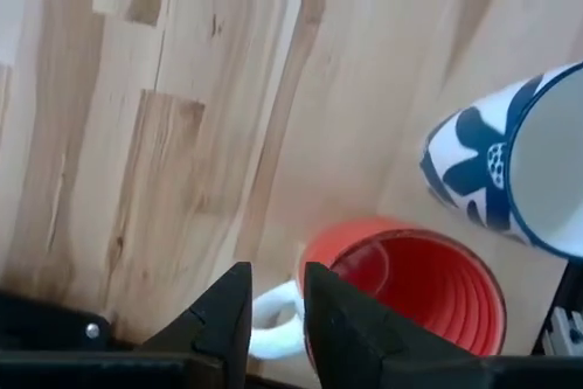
gripper cam: up or down to line up with the mug at pixel (x=519, y=164)? Answer: up
What's the depth of the mug at pixel (x=519, y=164) in this frame, in millimeters? Leave out the unit. Answer: 150
Sideways move to line up with the mug at pixel (x=519, y=164), please. In millimeters, please. Answer: 98 to the right
